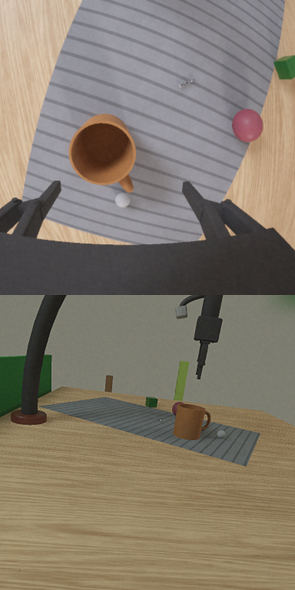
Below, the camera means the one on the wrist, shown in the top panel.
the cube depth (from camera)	259 mm.
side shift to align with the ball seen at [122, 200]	1 mm to the right.
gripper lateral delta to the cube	308 mm to the right.
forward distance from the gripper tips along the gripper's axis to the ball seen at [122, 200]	146 mm.
